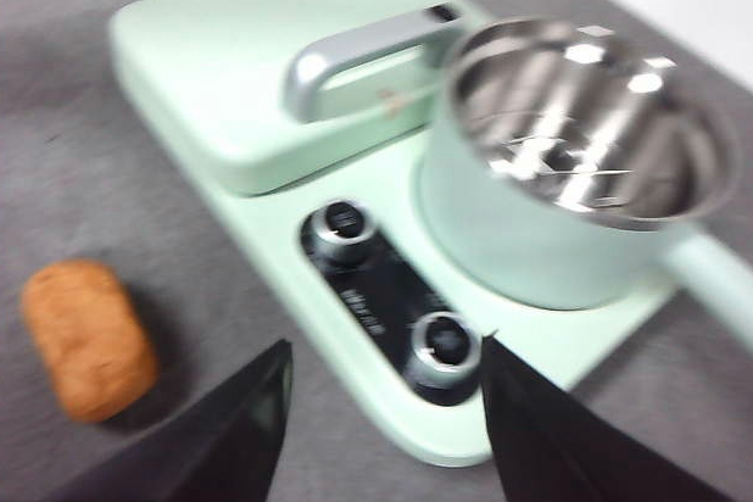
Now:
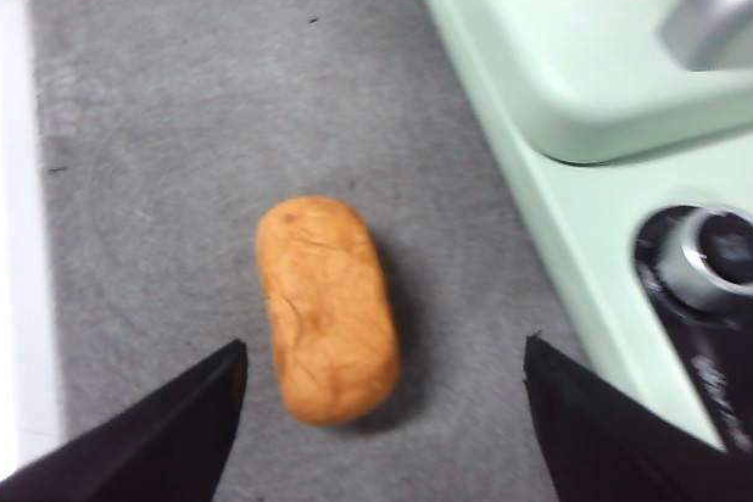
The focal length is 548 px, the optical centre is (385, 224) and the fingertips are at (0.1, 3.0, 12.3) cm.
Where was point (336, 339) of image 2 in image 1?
[94, 348]
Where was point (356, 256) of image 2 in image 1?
[103, 290]
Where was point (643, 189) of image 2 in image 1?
[301, 202]
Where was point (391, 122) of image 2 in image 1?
[130, 202]
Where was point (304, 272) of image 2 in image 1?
[60, 309]
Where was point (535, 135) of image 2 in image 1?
[229, 182]
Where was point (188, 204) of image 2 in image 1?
out of view
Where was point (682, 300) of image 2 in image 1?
[331, 259]
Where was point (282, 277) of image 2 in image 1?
[43, 317]
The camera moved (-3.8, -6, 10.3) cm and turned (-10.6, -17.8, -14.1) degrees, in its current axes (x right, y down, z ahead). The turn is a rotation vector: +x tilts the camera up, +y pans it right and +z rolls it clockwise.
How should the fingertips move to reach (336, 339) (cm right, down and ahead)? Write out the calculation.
Same point in image 1: (94, 348)
Lens distortion: small
With the camera's turn undone = (94, 348) rotated by (10.6, 17.8, 14.1) degrees = (281, 191)
Shift in y = 191 − 339 = -148 px
Pixels from centre = 191 − 224 = -33 px
Depth = (focal length × move down − pixels from centre × move ahead) / shift = (548 × (-6) − (-33) × 10.3) / (-148) = (-3288 − (-339.9)) / (-148) = -2948.1 / (-148) = 19.9 cm
Right of the camera = (x − centre x) × depth / focal length = (336 − 385) × 19.9 / 548 = -1.8 cm
Down from the camera = (y − centre y) × depth / focal length = (339 − 224) × 19.9 / 548 = 4.2 cm
From the fingertips = (right, down, depth) − fingertips = (-1.8, 4.2, 19.9) − (0.1, 3.0, 12.3) = (-1.9, 1.2, 7.6) cm
Would closing now pinch that exact spot? no
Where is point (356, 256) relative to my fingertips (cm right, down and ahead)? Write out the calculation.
Same point in image 1: (103, 290)
Lens distortion: small
With the camera's turn undone = (103, 290) rotated by (10.6, 17.8, 14.1) degrees = (297, 143)
Shift in y = 143 − 256 = -113 px
Pixels from centre = 143 − 224 = -81 px
Depth = (focal length × move down − pixels from centre × move ahead) / shift = (548 × (-6) − (-81) × 10.3) / (-113) = (-3288 − (-834.3)) / (-113) = -2453.7 / (-113) = 21.7 cm
Right of the camera = (x − centre x) × depth / focal length = (356 − 385) × 21.7 / 548 = -1.1 cm
Down from the camera = (y − centre y) × depth / focal length = (256 − 224) × 21.7 / 548 = 1.3 cm
From the fingertips = (right, down, depth) − fingertips = (-1.1, 1.3, 21.7) − (0.1, 3.0, 12.3) = (-1.2, -1.7, 9.4) cm
Would closing now pinch that exact spot? no
